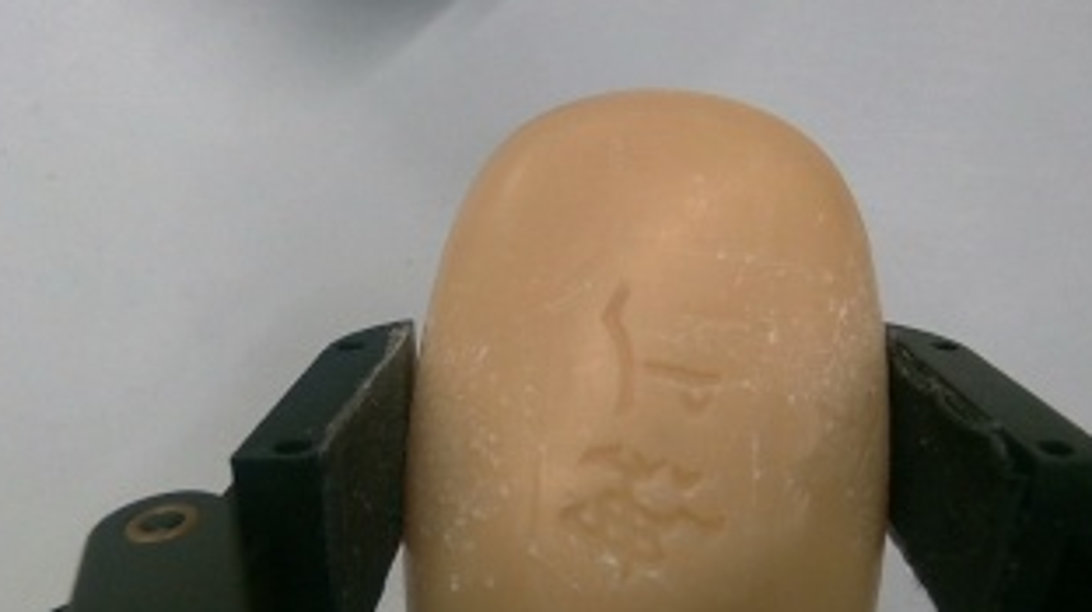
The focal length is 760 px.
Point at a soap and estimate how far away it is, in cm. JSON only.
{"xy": [645, 456], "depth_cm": 8.2}
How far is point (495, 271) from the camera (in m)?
0.093
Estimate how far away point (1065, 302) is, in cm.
18.1
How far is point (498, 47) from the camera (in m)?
0.203
